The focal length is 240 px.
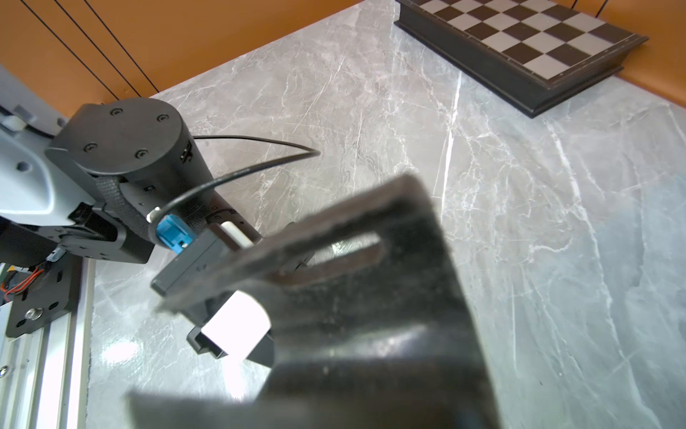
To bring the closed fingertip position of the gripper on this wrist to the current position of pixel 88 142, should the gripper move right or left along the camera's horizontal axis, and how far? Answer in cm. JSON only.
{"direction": "left", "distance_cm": 13.7}

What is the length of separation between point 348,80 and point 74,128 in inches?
13.88

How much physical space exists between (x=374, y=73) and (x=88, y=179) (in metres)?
0.385

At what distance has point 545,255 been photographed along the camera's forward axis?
227 millimetres

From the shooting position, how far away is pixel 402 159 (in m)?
0.306

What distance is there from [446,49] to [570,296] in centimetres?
35.9

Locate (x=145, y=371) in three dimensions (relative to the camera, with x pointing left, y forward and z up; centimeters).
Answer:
(18.1, 23.0, -14.4)

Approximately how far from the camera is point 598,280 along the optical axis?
0.692 feet

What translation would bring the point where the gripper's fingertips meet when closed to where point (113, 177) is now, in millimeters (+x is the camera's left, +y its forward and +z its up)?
(118, 32, 66)

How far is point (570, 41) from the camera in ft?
1.024

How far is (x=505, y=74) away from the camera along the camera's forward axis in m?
0.319

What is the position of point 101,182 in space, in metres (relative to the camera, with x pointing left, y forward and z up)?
(0.127, 0.130, 0.014)

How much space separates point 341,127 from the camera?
0.350 m

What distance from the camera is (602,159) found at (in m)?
0.267

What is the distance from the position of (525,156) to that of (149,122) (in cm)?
36.3

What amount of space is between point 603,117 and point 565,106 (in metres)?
0.040

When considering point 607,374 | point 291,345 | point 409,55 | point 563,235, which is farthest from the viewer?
point 409,55

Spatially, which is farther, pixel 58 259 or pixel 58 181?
pixel 58 259

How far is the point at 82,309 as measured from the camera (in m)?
0.271

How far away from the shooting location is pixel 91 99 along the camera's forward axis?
0.474 meters

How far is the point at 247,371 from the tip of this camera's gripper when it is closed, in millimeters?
168

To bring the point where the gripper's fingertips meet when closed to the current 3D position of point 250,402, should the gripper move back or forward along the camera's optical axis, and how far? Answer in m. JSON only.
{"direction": "forward", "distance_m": 0.110}

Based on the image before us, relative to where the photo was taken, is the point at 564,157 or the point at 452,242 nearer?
the point at 452,242

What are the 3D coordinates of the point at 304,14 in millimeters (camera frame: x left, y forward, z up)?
(69, 544, 410)

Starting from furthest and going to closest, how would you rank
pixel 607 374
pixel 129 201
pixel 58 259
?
pixel 58 259, pixel 607 374, pixel 129 201

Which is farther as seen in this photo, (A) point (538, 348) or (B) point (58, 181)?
(A) point (538, 348)

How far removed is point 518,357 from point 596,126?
0.918 ft
